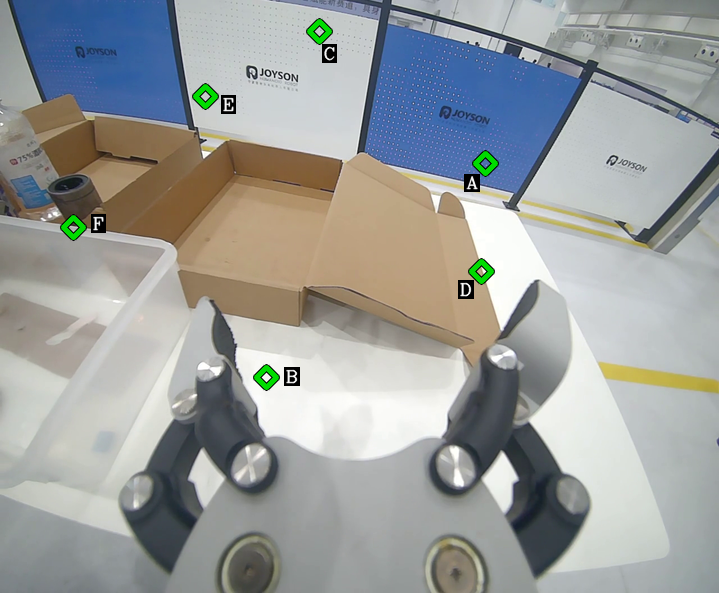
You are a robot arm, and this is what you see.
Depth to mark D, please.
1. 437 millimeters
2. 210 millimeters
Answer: 1
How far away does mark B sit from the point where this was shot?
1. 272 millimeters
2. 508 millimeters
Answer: 1
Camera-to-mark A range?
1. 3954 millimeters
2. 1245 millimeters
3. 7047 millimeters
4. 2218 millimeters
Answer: 4
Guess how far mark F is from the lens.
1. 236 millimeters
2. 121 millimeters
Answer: 1
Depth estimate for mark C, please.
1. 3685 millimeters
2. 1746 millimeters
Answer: 2
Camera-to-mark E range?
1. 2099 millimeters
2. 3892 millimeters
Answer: 1
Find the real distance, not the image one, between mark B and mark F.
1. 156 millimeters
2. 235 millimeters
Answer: 2
